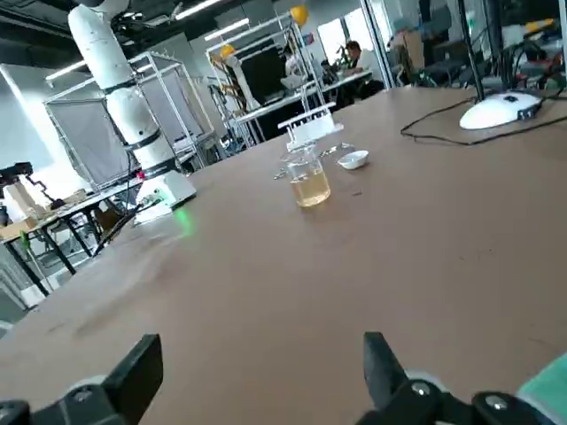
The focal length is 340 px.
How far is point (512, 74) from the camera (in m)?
0.895
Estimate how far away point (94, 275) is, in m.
0.814
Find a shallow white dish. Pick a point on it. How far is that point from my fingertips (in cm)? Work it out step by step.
Where the fingertips would meet: pixel (265, 334), depth ≈ 15.6 cm
Shallow white dish: pixel (353, 159), depth ≈ 75.6 cm
Ahead = object depth - fingertip depth = 75.6 - 15.6 = 60.0 cm
Right of the fingertips ≈ 15.9 cm
Down from the fingertips ≈ -17.4 cm
Total distance = √(ahead² + right² + down²) = √(60.0² + 15.9² + (-17.4)²) = 64.5 cm
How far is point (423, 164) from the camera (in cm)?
62.2
